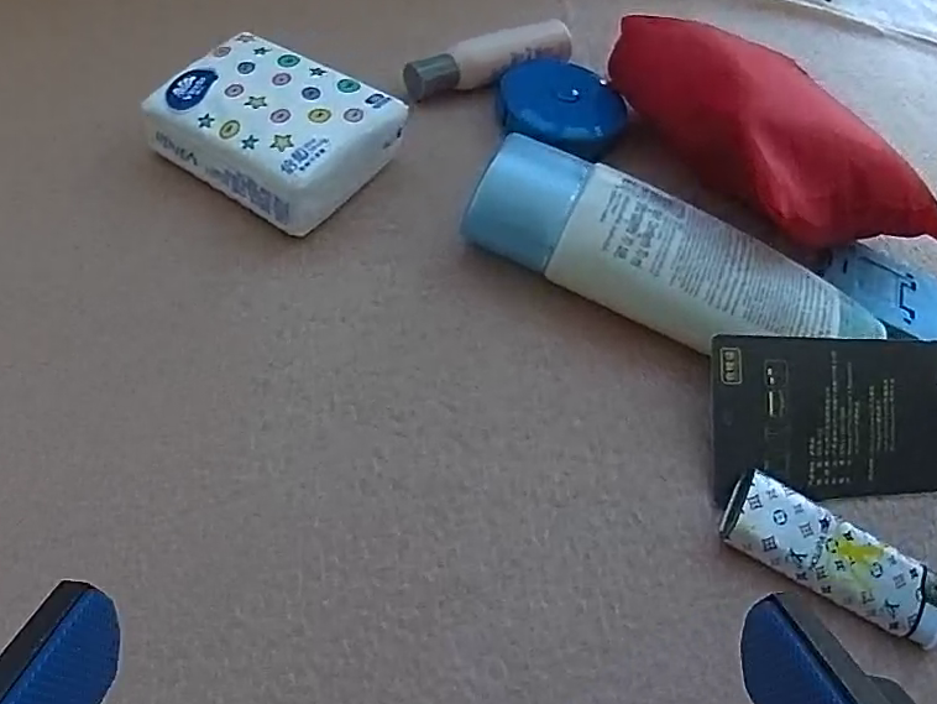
> What's the blue cap near (525, 194)'s width?
a. 100 millimetres
b. 28 millimetres
c. 53 millimetres
b
> From where this photo was taken, how far away is the blue cap near (525, 194)?
a. 63 millimetres
b. 217 millimetres
c. 402 millimetres
d. 117 millimetres
b
